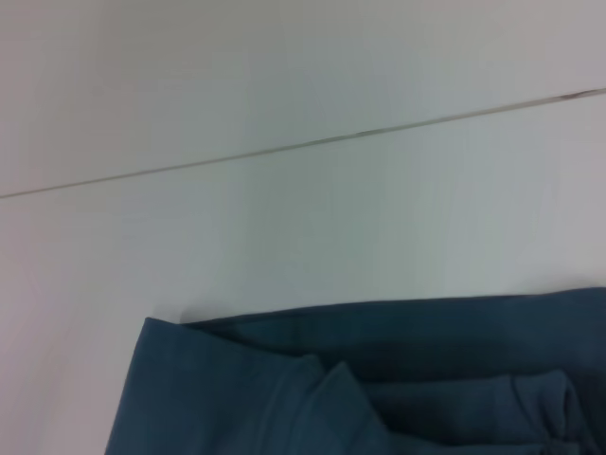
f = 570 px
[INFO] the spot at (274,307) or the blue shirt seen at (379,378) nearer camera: The blue shirt seen at (379,378).
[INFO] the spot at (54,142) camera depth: 519 mm.
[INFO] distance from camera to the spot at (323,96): 390 mm.
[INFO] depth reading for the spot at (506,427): 234 mm.
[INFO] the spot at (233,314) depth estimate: 343 mm.
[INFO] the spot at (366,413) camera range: 256 mm.
